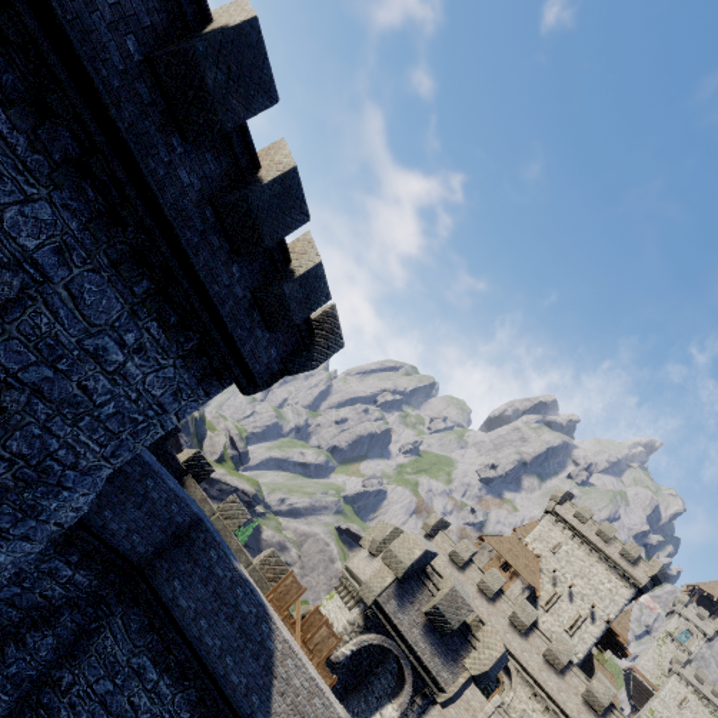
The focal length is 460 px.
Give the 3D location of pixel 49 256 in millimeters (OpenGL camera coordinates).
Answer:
(-5494, 1819, -7584)

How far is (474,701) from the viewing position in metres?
31.8

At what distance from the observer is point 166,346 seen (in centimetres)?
1038

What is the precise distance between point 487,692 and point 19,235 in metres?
58.9

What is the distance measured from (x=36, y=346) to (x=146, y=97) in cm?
507

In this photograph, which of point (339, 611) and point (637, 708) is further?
point (637, 708)

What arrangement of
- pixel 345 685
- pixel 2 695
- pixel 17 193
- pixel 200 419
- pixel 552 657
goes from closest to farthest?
pixel 17 193 → pixel 2 695 → pixel 345 685 → pixel 552 657 → pixel 200 419

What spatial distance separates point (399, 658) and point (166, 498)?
13.2m

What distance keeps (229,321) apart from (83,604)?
12102 millimetres

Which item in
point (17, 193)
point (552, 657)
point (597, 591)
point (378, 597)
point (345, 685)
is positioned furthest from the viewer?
point (597, 591)

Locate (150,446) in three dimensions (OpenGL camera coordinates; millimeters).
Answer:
(-8806, -3648, -18742)

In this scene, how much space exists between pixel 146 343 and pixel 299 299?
3671 millimetres

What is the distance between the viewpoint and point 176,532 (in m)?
16.0

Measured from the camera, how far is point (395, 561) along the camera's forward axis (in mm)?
21718

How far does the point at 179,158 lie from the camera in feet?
25.2

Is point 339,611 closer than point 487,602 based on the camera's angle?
Yes

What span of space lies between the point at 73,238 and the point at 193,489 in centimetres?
1520

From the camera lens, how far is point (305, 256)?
10.9 m

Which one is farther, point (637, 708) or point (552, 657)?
point (637, 708)

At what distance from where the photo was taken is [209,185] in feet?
27.4

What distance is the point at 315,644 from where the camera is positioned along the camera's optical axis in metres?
19.9

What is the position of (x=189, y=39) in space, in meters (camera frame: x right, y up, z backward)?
(-2.58, 4.84, -6.50)

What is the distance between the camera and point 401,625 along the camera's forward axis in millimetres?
21187
